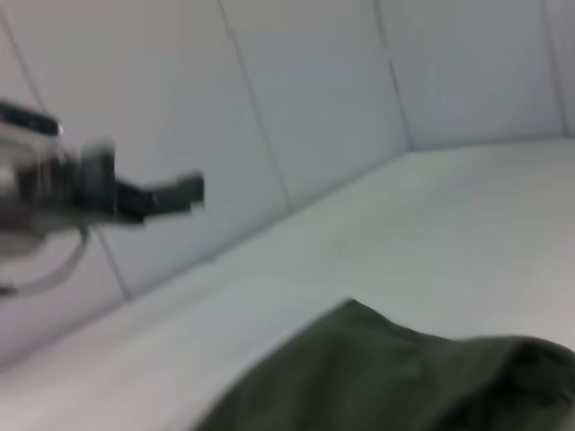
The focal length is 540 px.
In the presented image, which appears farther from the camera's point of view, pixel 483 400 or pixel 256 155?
pixel 256 155

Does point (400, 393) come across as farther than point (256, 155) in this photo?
No

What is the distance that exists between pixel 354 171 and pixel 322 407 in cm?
87.6

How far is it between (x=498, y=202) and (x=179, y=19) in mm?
665

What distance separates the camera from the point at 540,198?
0.809 m

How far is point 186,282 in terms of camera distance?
1006mm

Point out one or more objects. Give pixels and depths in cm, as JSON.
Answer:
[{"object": "shirt", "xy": [386, 382], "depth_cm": 50.3}]

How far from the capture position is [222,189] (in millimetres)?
1122

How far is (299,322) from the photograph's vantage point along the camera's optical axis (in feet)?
2.279

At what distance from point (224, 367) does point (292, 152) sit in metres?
0.659

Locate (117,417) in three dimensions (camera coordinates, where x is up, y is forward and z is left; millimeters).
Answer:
(-230, 628, 200)

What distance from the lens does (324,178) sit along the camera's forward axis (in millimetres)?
1282

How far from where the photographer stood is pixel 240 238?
1.158 metres

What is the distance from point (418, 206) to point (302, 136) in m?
0.373

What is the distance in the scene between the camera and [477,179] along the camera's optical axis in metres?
0.996

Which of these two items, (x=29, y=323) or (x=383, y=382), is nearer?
(x=383, y=382)

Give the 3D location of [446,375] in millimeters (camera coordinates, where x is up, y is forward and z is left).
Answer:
(-141, 484, -136)

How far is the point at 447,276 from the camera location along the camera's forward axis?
667mm
